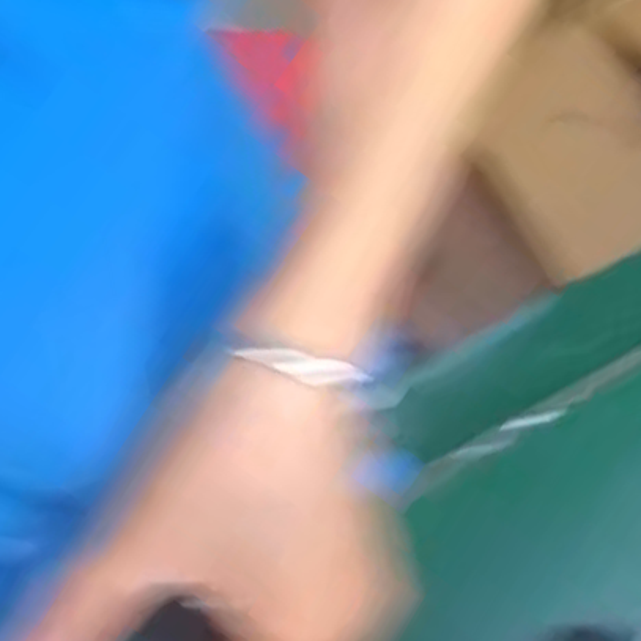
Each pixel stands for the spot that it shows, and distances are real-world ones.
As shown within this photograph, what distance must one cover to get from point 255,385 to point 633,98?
0.778 m

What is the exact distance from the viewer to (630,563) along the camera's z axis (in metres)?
0.485

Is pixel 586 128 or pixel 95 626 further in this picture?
pixel 586 128

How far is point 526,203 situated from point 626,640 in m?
0.548

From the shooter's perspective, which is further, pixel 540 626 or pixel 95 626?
pixel 540 626

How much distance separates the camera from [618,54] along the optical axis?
950mm

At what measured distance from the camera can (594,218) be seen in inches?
37.03

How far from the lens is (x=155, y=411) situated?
0.863 ft

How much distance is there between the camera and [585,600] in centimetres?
47.9

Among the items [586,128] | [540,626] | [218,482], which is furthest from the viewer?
[586,128]

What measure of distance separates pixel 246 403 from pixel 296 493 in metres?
0.026

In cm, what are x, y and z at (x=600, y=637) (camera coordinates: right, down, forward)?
(12.7, 14.3, 47.1)

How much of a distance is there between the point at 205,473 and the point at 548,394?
0.307 m

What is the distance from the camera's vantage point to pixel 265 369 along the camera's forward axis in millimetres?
270

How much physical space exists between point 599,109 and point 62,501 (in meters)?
0.806

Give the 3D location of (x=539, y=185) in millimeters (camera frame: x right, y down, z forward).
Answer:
(204, -126, 953)

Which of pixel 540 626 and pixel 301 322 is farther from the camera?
pixel 540 626

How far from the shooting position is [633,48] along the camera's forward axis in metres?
0.948

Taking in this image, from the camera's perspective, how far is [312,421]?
0.270 meters

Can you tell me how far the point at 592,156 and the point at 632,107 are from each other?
5.9 cm

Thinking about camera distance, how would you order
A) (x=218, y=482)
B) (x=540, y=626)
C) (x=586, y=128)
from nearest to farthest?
(x=218, y=482)
(x=540, y=626)
(x=586, y=128)

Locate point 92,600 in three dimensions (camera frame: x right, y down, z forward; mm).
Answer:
(-56, 69, 267)

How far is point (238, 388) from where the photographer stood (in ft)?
0.878
